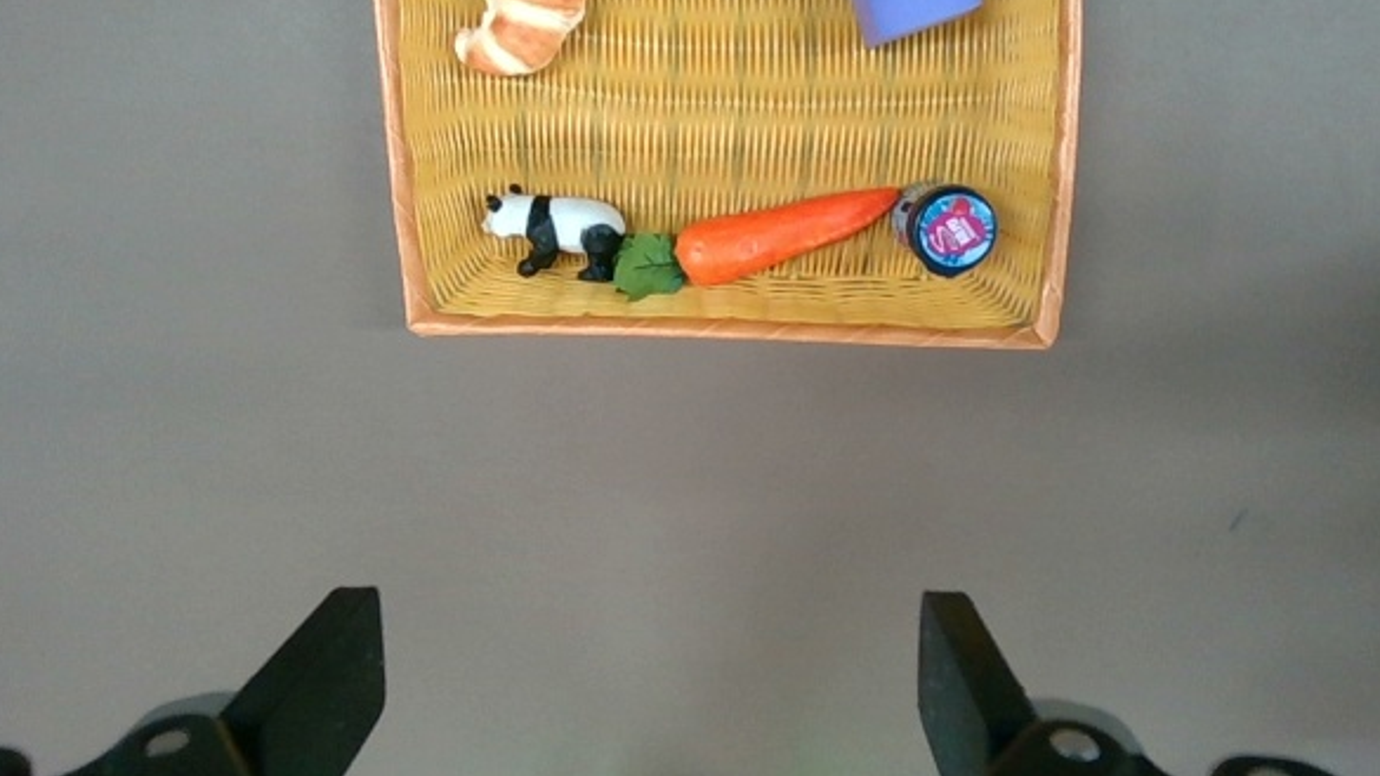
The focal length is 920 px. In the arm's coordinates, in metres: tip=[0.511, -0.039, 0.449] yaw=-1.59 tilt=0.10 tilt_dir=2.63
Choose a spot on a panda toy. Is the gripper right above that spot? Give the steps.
Panda toy: at (567, 225)
Where the gripper would land: (722, 283)
Error right in the image ≈ -0.097 m
Error up in the image ≈ 0.039 m
Image right, in the arm's axes = (cos(yaw), sin(yaw)) = (cos(-1.59), sin(-1.59)) = (-0.019, -1.000)
Image up, in the arm's axes = (-sin(yaw), cos(yaw)) = (1.000, -0.019)
Move = error right × image right + error up × image up = -0.097 × (-0.019, -1.000) + 0.039 × (1.000, -0.019) = (0.041, 0.096) m
Goal = tip + move = (0.511, -0.039) + (0.041, 0.096) = (0.552, 0.057) m
Length of the move = √(0.041² + 0.096²) = 0.104 m
Lined up (within 0.02 m)? 0.104 ≥ 0.02, so no
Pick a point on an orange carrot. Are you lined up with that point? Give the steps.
Orange carrot: at (725, 248)
Where the gripper would land: (722, 283)
Error right in the image ≈ 0.002 m
Error up in the image ≈ 0.023 m
Image right, in the arm's axes = (cos(yaw), sin(yaw)) = (cos(-1.59), sin(-1.59)) = (-0.019, -1.000)
Image up, in the arm's axes = (-sin(yaw), cos(yaw)) = (1.000, -0.019)
Move = error right × image right + error up × image up = 0.002 × (-0.019, -1.000) + 0.023 × (1.000, -0.019) = (0.023, -0.002) m
Goal = tip + move = (0.511, -0.039) + (0.023, -0.002) = (0.534, -0.041) m
Length of the move = √(0.023² + (-0.002)²) = 0.023 m
Lined up (within 0.02 m)? 0.023 ≥ 0.02, so no
